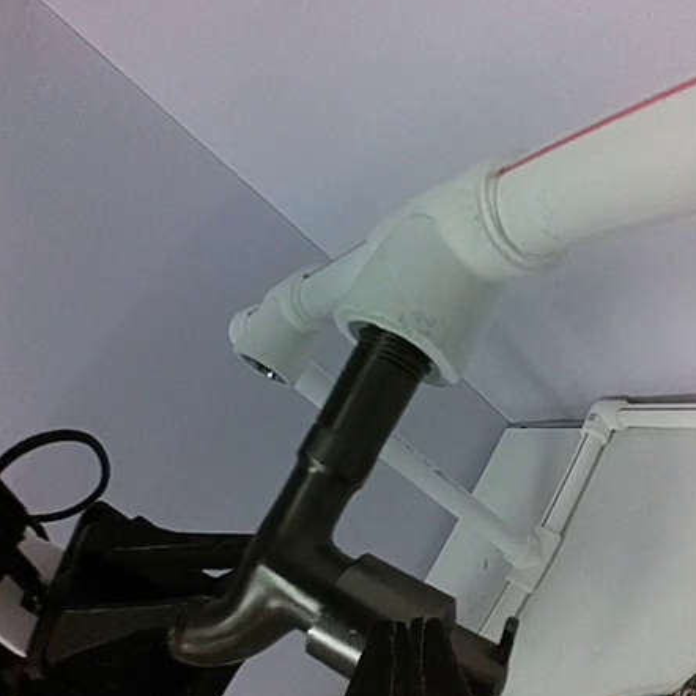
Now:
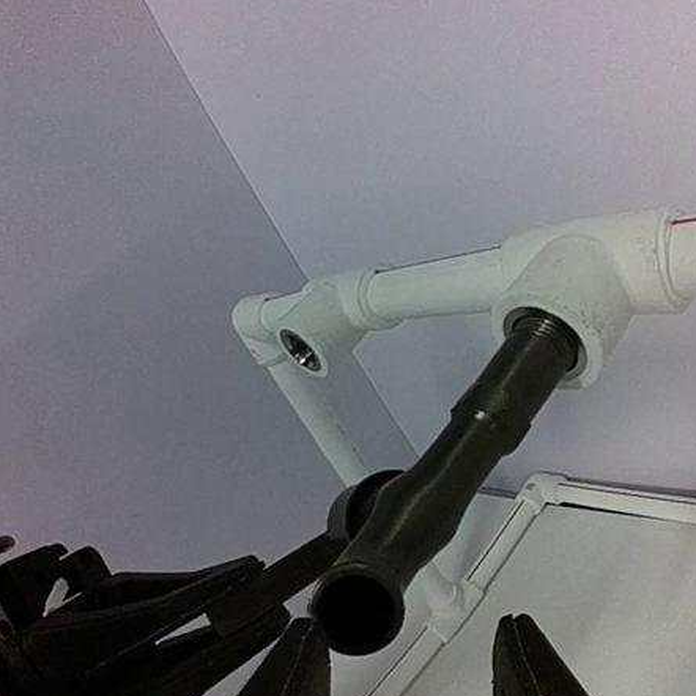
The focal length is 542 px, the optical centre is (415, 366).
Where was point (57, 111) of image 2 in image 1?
[37, 179]
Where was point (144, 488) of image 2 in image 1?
[211, 502]
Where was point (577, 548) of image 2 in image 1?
[647, 473]
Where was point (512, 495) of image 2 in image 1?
[579, 425]
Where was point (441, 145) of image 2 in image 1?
[395, 100]
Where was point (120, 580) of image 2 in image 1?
moved
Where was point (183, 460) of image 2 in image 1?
[243, 466]
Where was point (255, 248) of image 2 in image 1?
[264, 246]
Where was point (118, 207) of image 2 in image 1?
[120, 248]
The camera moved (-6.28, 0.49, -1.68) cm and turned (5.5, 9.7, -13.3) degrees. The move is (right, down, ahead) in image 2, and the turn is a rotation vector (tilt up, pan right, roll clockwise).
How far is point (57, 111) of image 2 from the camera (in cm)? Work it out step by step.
In image 1: (37, 179)
Lens distortion: too large to triangulate
Estimated depth ≈ 43.9 cm
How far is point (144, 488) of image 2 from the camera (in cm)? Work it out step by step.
In image 1: (211, 502)
Lens distortion: too large to triangulate
Estimated depth ≈ 51.0 cm
